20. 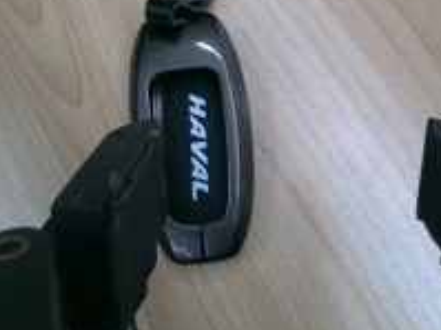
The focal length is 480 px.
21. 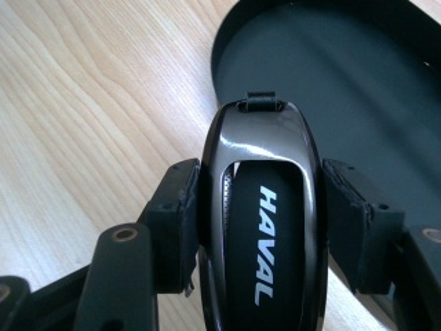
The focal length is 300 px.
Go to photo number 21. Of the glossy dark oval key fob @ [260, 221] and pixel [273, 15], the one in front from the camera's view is the glossy dark oval key fob @ [260, 221].
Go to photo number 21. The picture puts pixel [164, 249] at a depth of 73 millimeters.
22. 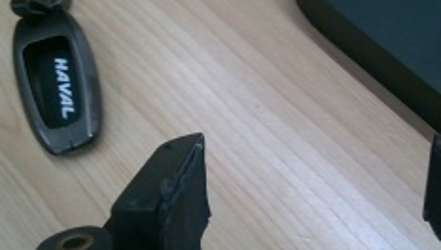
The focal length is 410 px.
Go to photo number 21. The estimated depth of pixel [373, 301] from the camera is 179 millimeters.
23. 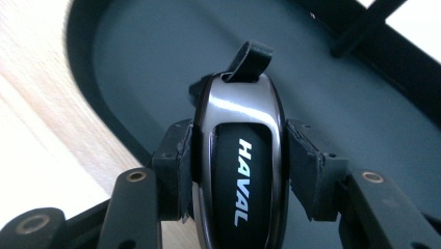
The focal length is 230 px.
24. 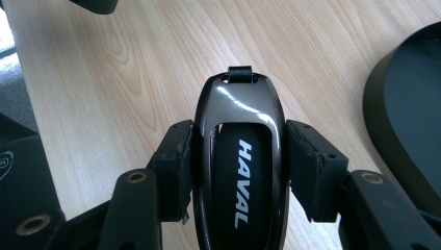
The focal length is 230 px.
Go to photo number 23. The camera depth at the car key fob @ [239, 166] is 86 millimeters.
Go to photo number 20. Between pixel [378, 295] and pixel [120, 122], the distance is 112 millimeters.
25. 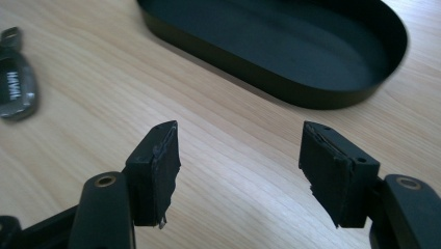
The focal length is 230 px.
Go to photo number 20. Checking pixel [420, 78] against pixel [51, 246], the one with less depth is pixel [51, 246].
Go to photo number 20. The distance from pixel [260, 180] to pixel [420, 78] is 73 millimeters.
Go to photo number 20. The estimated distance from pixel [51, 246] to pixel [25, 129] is 131 millimeters.
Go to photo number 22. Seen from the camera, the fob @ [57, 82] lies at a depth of 237 millimeters.
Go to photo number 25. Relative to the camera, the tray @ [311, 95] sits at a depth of 189 millimeters.
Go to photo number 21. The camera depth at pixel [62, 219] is 207 millimeters.
